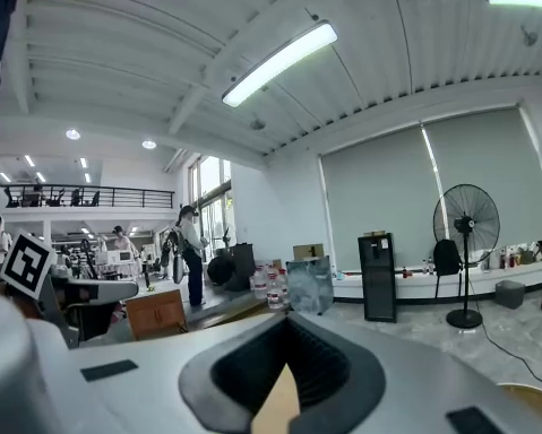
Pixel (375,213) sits 2.39m from the camera.
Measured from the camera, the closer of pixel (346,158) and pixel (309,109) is pixel (309,109).
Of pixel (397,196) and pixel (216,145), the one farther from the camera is pixel (216,145).
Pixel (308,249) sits 2.88m from the camera.
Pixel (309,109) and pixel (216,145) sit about 1.58m from each other.
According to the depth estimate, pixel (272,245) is 3.56m from the camera.
